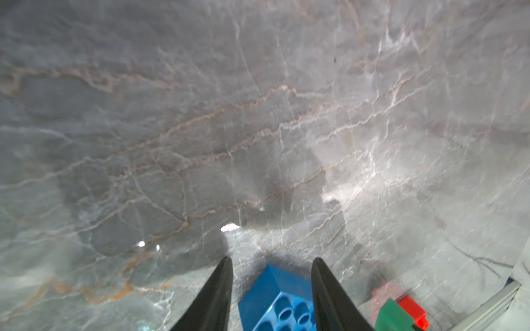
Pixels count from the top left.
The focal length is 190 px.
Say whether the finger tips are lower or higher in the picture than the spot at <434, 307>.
higher
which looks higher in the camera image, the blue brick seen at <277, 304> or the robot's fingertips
the robot's fingertips
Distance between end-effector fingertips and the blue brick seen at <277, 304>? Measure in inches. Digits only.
1
